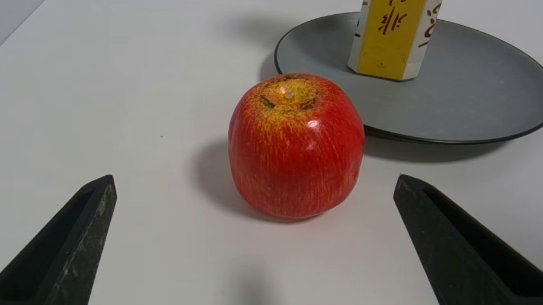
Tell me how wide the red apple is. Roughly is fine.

7 cm

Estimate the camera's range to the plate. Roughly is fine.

31 cm

